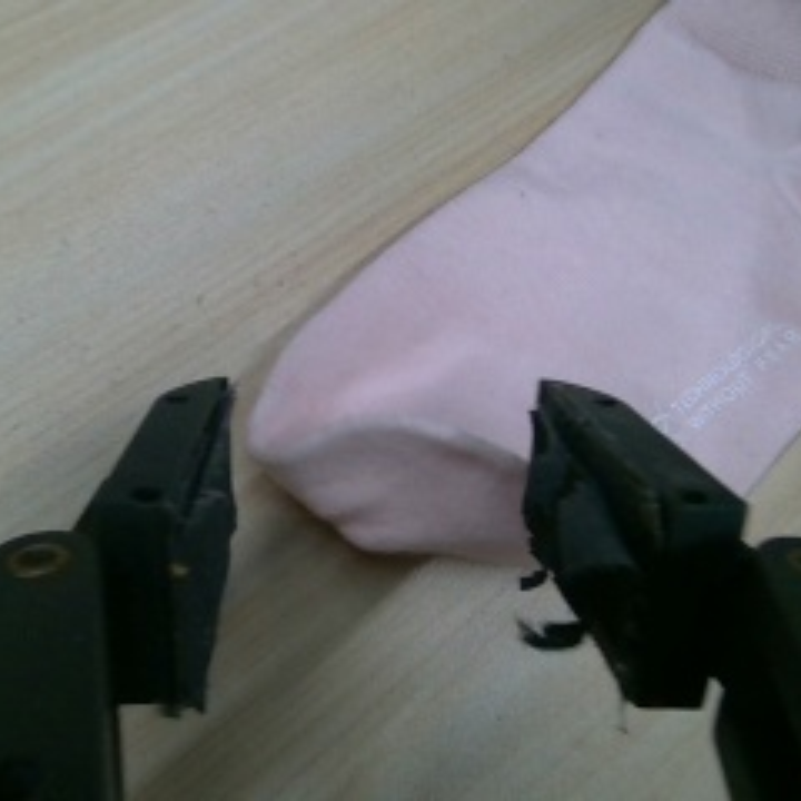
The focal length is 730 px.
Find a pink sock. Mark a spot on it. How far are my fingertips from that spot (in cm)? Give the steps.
Where the fingertips would meet: at (382, 449), depth ~ 11.4 cm
Pink sock: at (735, 221), depth ~ 15.6 cm
Forward = object depth - fingertip depth = 15.6 - 11.4 = 4.2 cm
Right of the fingertips ~ 8.1 cm
Down from the fingertips ~ -4.6 cm
Distance = sqrt(forward**2 + right**2 + down**2) = sqrt(4.2**2 + 8.1**2 + (-4.6)**2) = 10.2 cm
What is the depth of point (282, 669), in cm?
11.9
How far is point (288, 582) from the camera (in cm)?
12.3
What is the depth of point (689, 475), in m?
0.074
